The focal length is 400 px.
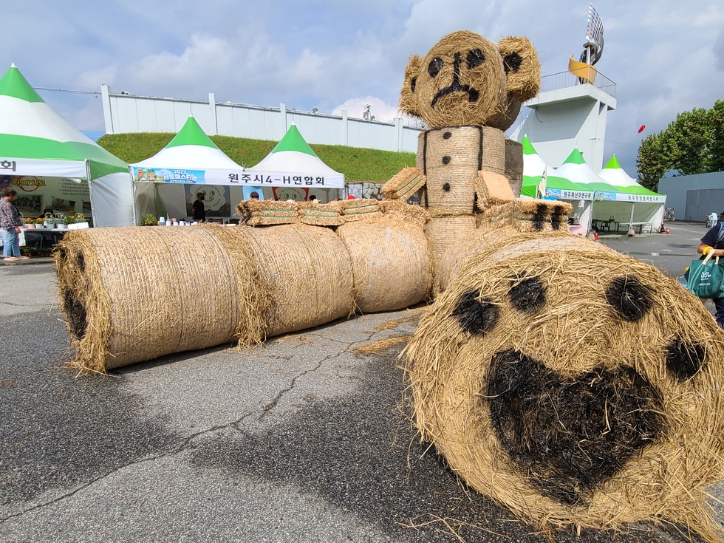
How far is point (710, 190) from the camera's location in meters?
39.7

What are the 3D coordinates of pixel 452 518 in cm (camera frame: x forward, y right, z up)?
(222, 50, -137)

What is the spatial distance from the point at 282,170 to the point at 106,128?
21303 millimetres

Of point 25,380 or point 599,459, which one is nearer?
point 599,459

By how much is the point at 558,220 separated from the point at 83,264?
624cm

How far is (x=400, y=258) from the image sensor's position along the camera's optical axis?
613 centimetres

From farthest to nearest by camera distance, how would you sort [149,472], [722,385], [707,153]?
[707,153] > [149,472] > [722,385]

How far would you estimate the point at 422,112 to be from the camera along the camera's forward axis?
24.5ft

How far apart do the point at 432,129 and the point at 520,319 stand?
578cm

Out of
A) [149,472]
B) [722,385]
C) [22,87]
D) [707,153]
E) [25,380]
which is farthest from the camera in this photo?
[707,153]

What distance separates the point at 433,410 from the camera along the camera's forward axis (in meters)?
2.47

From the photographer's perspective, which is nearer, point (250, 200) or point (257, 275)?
point (257, 275)

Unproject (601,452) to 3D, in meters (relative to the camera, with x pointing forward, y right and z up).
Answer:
(2.24, 1.34, -1.01)

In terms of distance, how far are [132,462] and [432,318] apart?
7.17 ft

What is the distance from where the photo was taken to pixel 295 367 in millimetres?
4223

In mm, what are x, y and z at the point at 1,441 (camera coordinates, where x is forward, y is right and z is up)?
(2814, -2552, -1201)

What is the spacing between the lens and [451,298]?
245 cm

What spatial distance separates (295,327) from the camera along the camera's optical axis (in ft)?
17.0

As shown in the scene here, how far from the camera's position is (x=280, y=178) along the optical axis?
14476mm

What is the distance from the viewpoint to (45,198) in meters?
15.0

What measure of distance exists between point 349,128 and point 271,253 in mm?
34473

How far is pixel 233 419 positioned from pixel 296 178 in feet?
41.1

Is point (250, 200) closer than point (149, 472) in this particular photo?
No
